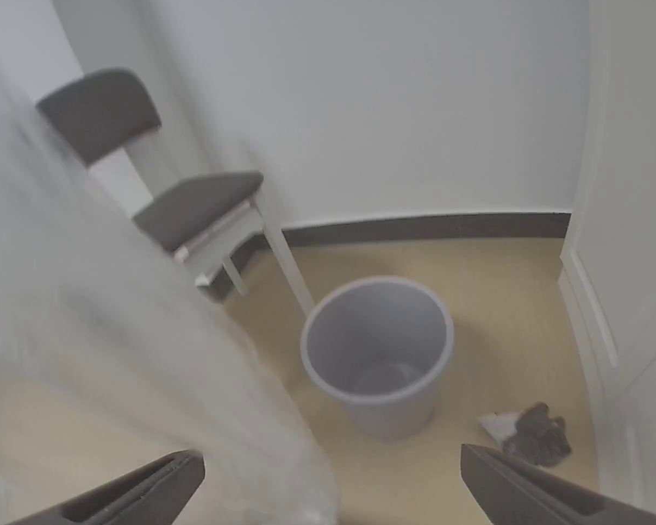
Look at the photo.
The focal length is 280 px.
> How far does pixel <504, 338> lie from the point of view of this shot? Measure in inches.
22.2 in
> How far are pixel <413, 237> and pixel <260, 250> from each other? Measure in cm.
61.6 cm
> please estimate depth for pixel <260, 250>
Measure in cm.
117.0 cm
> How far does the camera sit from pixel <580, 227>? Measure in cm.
47.1 cm
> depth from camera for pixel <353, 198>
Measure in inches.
35.7 in
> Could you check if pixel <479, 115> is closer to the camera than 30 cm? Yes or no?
No
